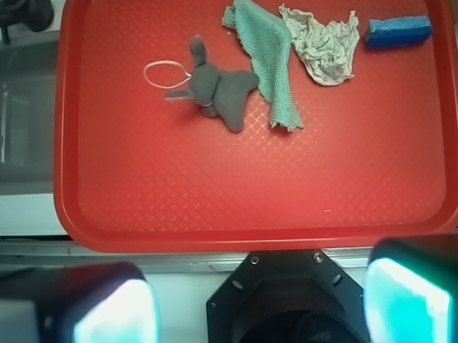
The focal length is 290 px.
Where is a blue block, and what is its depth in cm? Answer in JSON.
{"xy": [397, 31], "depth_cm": 26.3}
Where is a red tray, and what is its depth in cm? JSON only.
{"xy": [262, 218], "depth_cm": 28.1}
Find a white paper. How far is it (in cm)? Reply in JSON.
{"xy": [326, 46], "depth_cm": 26.2}
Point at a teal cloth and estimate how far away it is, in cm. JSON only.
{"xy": [271, 62], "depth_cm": 27.3}
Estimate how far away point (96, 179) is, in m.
0.280
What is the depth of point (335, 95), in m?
0.287
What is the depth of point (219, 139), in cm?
28.4
